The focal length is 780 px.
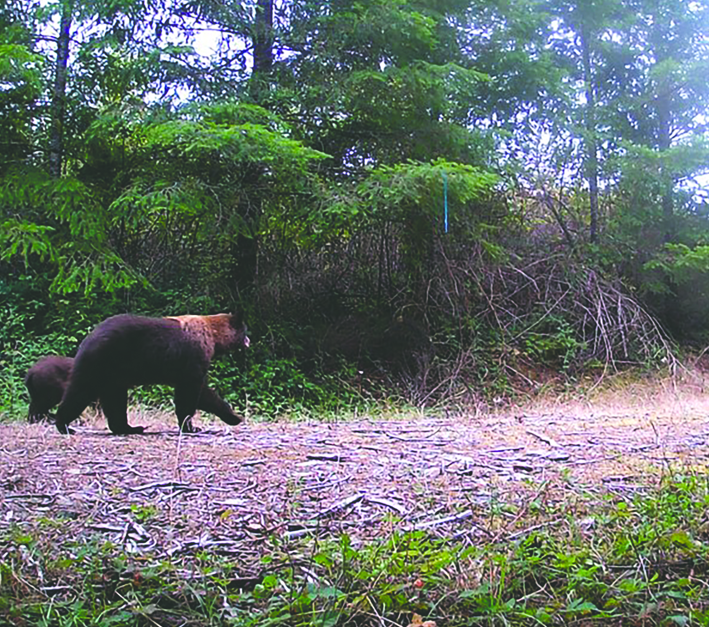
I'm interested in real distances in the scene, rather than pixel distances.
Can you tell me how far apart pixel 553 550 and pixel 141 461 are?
118 inches

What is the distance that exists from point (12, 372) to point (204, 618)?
9.31 m

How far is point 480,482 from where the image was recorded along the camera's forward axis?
4.58 metres

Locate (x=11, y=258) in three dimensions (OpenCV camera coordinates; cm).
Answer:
(-530, -85, 1206)

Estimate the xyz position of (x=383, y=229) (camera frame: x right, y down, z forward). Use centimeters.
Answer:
(48, -140, 1301)

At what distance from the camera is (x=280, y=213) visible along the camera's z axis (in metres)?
11.9

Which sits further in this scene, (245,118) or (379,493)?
(245,118)

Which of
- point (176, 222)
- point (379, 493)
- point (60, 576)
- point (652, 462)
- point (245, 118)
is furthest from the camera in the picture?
point (176, 222)

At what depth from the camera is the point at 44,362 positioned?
329 inches

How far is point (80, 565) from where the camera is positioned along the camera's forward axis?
320cm

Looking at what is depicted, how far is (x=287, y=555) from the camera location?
3.37 m

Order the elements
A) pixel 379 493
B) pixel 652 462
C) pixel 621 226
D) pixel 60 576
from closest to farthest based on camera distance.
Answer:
1. pixel 60 576
2. pixel 379 493
3. pixel 652 462
4. pixel 621 226

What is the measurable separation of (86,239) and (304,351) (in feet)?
12.7

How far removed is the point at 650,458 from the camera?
17.2 ft

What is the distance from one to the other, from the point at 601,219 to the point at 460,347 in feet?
17.4

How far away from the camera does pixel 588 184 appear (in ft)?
52.6

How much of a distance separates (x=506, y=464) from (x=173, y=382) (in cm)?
356

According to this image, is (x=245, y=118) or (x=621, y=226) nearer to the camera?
(x=245, y=118)

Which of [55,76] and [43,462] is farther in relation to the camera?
[55,76]

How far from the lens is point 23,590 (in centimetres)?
303

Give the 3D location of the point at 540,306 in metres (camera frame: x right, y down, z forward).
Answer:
(3.27, -0.12, 13.70)

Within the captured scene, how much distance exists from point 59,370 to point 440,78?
6.70 meters

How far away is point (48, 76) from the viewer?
11637 mm
